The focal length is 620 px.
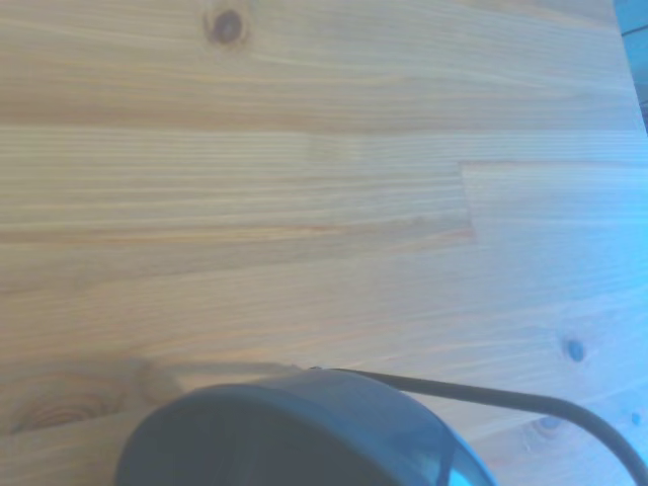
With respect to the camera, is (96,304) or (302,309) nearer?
(96,304)

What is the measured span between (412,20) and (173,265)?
0.192 m

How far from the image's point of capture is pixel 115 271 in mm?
226

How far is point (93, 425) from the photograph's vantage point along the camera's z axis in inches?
8.32

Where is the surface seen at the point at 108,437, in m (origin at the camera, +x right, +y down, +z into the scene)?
(-0.072, 0.065, 0.213)

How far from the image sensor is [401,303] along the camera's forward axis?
289 millimetres

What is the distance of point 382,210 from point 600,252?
0.520 ft

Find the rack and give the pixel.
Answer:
(485, 396)

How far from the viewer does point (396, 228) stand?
29.8 centimetres

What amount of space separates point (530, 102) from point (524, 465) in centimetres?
20.4

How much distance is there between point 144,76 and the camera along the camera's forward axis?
249 mm

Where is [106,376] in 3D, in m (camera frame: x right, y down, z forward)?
(-0.074, 0.045, 0.217)

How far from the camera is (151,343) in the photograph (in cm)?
22.7

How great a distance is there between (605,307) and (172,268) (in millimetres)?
256

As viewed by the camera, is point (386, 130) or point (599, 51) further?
point (599, 51)

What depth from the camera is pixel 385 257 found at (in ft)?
0.952

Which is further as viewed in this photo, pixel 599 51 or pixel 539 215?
pixel 599 51

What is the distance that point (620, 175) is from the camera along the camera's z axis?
15.77 inches
